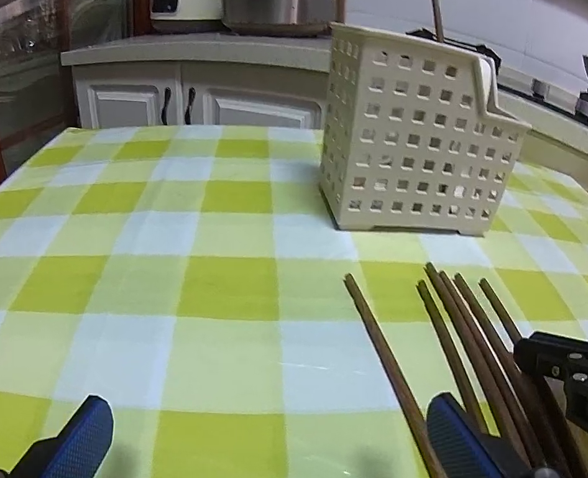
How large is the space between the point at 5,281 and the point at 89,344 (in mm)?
101

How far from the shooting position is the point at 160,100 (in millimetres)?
814

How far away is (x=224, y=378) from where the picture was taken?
6.77 inches

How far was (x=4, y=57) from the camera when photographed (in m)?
0.765

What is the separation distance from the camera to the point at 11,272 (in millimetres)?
218

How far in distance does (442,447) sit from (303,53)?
2.161ft

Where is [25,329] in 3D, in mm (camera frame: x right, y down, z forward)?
(-156, 48, 179)

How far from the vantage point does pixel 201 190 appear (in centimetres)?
32.7

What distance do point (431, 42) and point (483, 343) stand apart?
18.6 cm

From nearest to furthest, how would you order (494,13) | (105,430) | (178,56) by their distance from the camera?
(105,430)
(178,56)
(494,13)

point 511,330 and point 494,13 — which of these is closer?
point 511,330

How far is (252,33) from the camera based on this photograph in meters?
0.854

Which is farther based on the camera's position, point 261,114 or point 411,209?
point 261,114

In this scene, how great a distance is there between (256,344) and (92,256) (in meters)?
0.136

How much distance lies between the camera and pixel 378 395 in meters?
0.171

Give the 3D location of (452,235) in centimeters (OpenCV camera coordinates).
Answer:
(13.4, -0.6, 30.7)

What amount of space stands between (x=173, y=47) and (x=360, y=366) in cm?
76.2

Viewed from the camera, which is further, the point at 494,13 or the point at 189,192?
the point at 494,13

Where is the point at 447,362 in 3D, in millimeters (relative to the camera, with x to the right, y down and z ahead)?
(86, 65, 192)

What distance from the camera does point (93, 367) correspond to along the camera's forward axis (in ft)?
0.547

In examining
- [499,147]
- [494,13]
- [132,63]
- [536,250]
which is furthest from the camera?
[494,13]

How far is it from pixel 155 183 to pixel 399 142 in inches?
8.48

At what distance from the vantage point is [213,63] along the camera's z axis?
72.0cm
